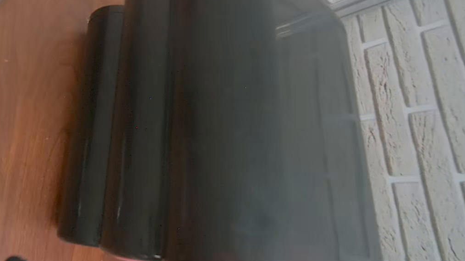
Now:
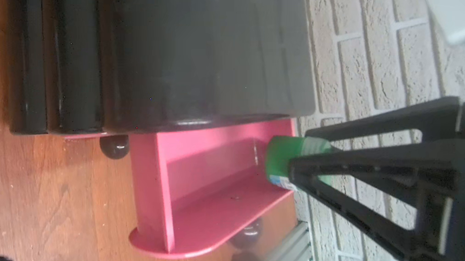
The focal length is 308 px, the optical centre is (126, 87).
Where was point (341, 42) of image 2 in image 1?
[396, 184]
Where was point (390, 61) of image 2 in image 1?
[457, 217]
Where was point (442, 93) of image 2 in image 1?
out of view
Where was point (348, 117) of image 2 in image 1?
out of view
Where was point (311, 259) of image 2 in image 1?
out of view
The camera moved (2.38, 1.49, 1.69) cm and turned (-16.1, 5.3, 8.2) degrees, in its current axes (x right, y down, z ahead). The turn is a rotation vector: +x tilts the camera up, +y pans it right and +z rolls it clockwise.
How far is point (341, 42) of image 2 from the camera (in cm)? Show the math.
Same point in image 1: (396, 184)
Lens distortion: small, but non-square pixels can throw off triangulation
Estimated depth ≈ 62.3 cm
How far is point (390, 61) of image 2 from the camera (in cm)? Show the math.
Same point in image 1: (457, 217)
Lens distortion: small, but non-square pixels can throw off triangulation
Estimated depth ≈ 56.5 cm
